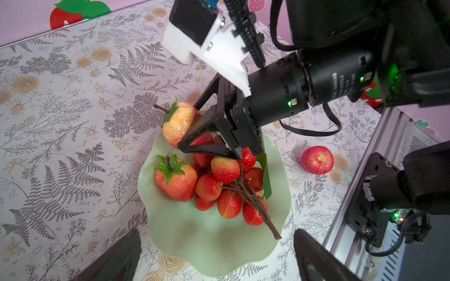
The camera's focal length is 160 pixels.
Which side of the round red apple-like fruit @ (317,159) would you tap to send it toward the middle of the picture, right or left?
right

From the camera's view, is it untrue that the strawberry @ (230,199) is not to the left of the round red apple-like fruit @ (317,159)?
yes

